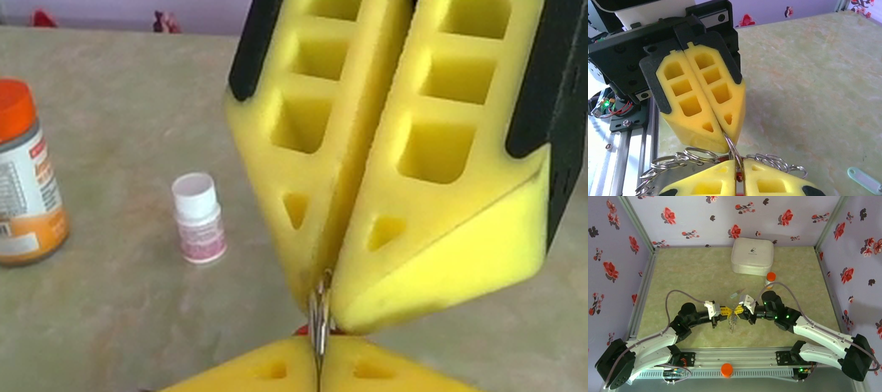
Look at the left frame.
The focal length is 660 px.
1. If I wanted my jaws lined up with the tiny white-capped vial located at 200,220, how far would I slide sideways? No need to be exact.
left by 7cm
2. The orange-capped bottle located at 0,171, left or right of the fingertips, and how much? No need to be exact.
left by 19cm
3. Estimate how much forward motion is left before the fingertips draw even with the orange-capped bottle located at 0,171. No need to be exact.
about 25cm
